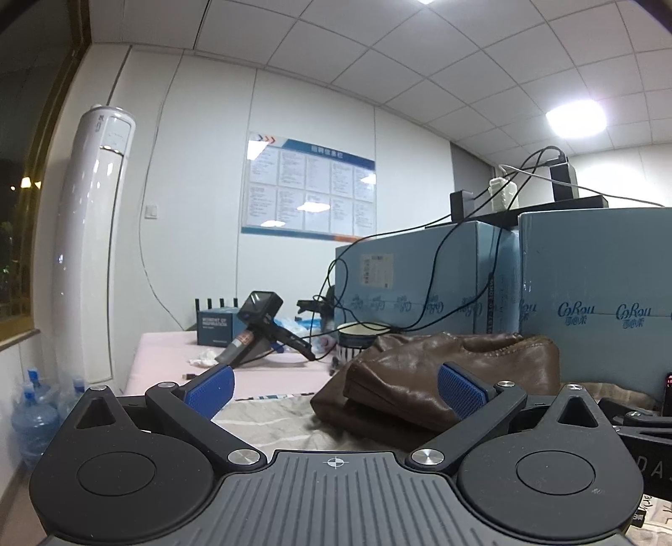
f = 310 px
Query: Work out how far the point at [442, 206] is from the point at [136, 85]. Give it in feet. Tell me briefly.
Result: The 3D distance between the point at [442, 206] and the point at [136, 85] comes to 10.7 feet.
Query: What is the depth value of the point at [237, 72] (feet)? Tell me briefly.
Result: Looking through the camera, the point at [237, 72] is about 6.8 feet away.
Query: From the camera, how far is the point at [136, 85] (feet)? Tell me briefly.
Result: The range from the camera to the point at [136, 85] is 5.5 feet.
